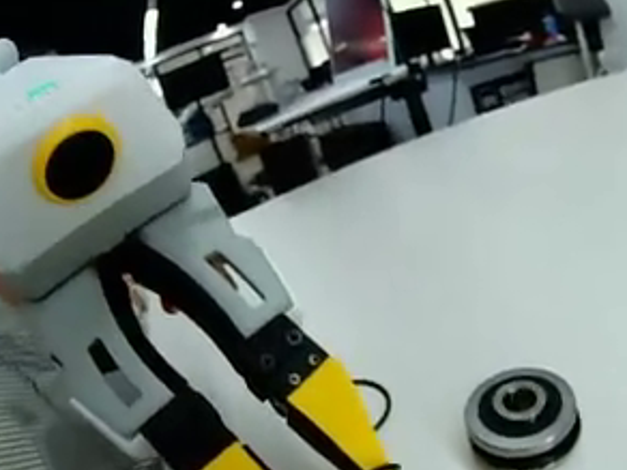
Q1. From this vantage point, how far off is pixel column 119, row 95?
A) 0.118 meters
B) 0.218 meters
A1. A

Q2. What is the depth value of pixel column 458, row 340?
A) 0.456 meters
B) 0.218 meters
A2. B

Q3. Work out how much farther pixel column 258, row 7 lies from the camera than pixel column 267, row 398 does.
A) 0.522 meters
B) 4.582 meters
C) 1.077 meters
D) 2.221 meters
A3. B

